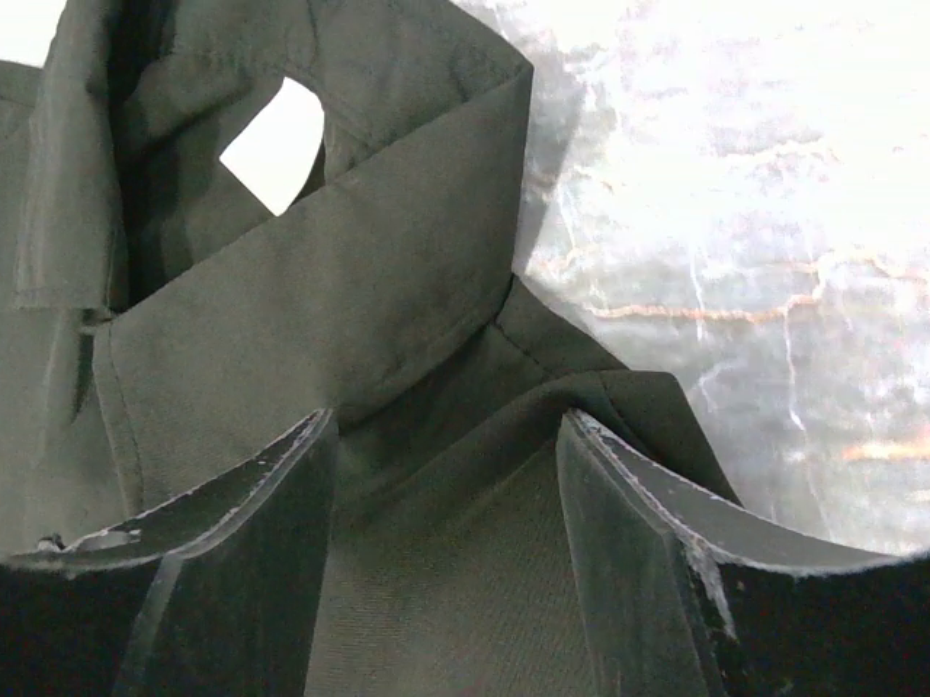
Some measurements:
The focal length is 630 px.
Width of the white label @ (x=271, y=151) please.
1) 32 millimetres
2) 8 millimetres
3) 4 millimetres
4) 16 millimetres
1)
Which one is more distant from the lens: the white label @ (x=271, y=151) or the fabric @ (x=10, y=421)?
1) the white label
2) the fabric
2)
